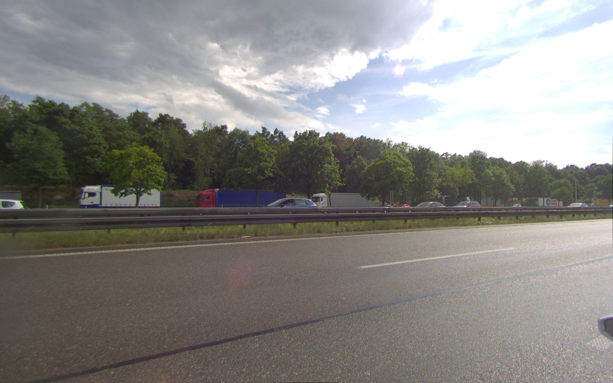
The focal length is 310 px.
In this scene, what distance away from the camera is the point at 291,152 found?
43425mm

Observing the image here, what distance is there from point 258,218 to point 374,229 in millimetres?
5020

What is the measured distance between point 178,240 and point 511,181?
284ft

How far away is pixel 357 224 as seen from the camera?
12.7m

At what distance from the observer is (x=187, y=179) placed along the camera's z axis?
259 feet

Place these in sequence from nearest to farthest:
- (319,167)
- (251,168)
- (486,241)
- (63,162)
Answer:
(486,241) → (251,168) → (319,167) → (63,162)

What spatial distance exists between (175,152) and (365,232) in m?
69.0

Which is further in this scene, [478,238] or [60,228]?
[478,238]

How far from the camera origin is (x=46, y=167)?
4194cm

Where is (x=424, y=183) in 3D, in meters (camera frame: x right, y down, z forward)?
(21.04, -1.70, 57.31)

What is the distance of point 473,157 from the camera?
73175 millimetres

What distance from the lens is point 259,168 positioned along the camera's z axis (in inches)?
1575

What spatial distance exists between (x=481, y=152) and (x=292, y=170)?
50.8 meters

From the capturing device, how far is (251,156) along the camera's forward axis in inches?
1618

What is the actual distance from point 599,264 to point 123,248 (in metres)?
11.4

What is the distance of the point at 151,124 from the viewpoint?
251ft

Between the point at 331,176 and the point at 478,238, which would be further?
the point at 331,176

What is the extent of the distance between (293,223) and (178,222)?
4.05 meters

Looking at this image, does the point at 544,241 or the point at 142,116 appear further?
the point at 142,116

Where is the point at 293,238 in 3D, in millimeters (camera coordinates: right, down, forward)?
(-454, 1304, 9547)

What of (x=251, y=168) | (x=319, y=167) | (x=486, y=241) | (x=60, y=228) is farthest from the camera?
(x=319, y=167)

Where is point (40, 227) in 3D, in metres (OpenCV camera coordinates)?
(-6.77, 0.81, 7.94)

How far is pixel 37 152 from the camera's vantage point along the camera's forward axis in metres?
40.9
